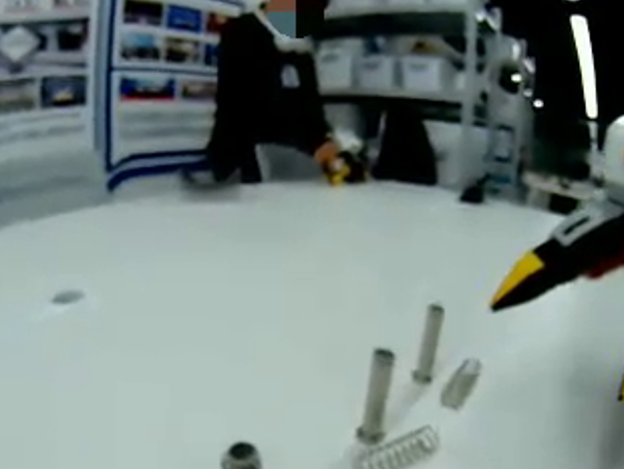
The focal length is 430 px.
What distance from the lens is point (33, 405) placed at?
0.226 m

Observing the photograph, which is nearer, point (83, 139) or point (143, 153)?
point (83, 139)

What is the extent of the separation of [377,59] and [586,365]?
2.645m

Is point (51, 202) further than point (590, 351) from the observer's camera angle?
Yes

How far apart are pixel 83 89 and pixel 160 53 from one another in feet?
1.682

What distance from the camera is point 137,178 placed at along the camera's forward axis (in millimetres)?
2255

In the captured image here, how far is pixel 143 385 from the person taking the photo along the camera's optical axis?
265 mm

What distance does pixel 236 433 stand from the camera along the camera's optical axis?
227 mm

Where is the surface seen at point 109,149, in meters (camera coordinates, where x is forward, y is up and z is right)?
(2.086, 0.495, -1.059)

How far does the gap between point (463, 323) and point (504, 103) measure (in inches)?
130.99

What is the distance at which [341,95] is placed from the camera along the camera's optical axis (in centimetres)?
275.9

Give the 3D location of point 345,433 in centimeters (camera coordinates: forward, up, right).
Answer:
(23.4, -11.7, 2.1)

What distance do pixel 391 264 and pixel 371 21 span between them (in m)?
2.476

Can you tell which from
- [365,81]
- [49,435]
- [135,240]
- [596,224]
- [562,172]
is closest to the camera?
[49,435]

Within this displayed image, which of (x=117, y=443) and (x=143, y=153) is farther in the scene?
(x=143, y=153)

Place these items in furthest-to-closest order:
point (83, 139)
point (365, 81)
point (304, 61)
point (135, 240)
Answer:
point (365, 81), point (83, 139), point (304, 61), point (135, 240)

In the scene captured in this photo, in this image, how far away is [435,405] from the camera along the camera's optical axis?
26.5 centimetres

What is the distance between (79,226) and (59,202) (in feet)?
0.746

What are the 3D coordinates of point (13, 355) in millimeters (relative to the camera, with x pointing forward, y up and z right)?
(285, -89, -251)

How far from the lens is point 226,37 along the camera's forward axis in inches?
54.77

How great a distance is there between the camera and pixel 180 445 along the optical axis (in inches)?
8.28

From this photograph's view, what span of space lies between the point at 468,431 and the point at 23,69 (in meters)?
2.215

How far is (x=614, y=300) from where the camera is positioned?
1.730 ft
